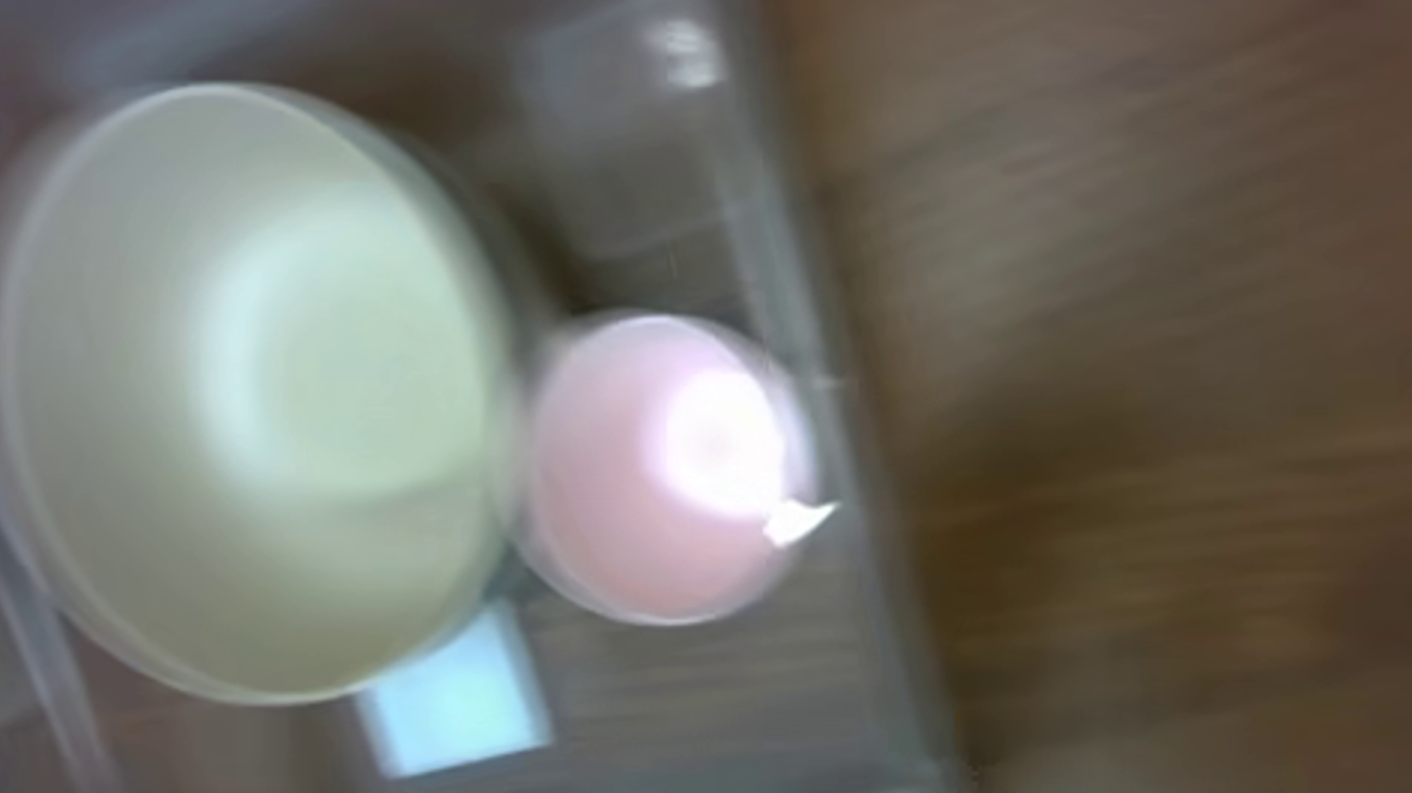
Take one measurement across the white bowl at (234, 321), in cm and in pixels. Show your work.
Real span ≈ 17.0 cm
Edge pixels: (225, 698), (244, 88)
Span in pixels = √((244 - 225)² + (698 - 88)²) = 610 px
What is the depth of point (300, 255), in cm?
31.8
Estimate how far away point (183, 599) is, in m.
0.308
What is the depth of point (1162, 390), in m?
0.300
